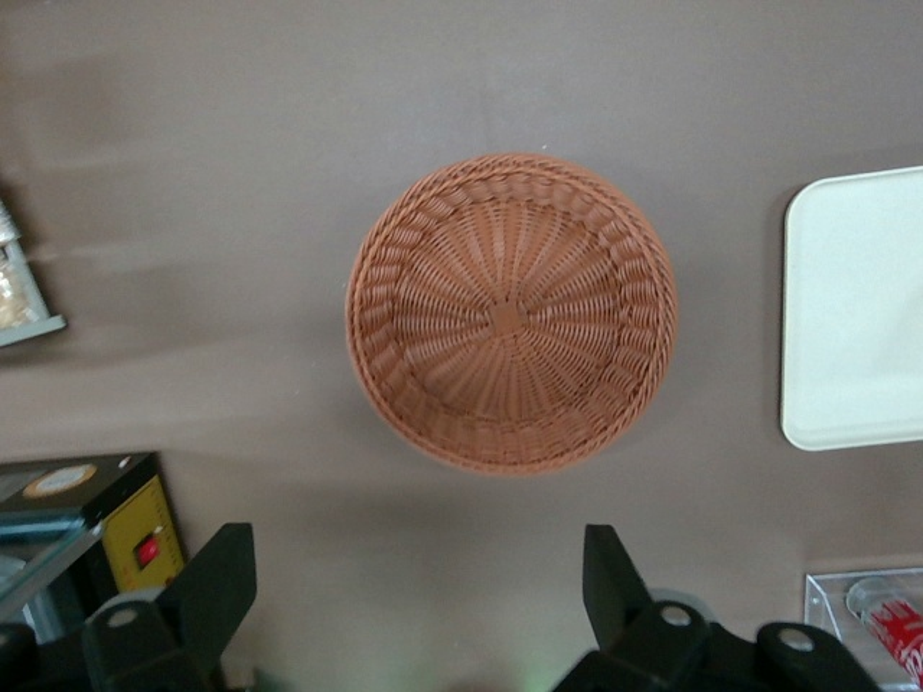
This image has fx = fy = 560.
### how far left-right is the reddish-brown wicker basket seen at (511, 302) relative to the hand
Right by 2.3 inches.

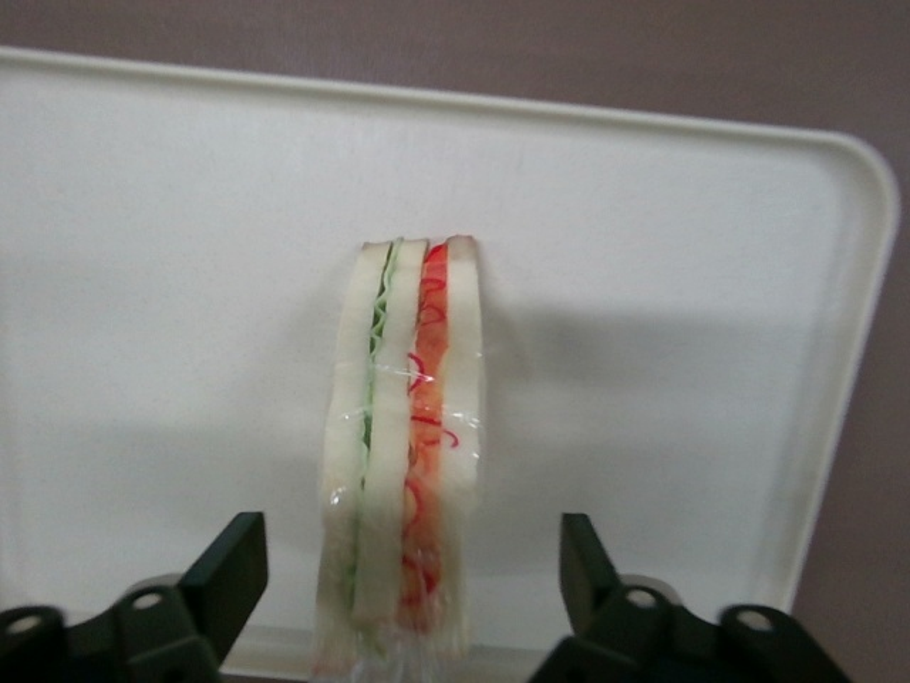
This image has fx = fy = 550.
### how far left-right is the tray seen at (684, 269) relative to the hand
Right by 4.1 inches.

